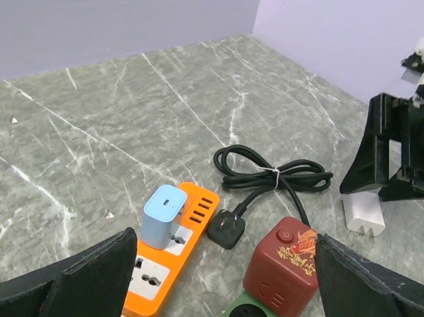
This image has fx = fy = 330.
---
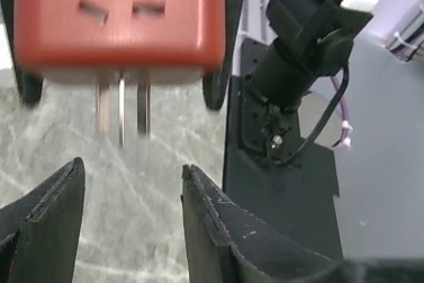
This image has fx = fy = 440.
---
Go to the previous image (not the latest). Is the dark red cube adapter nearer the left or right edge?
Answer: right
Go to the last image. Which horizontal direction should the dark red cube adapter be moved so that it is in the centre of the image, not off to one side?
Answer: right
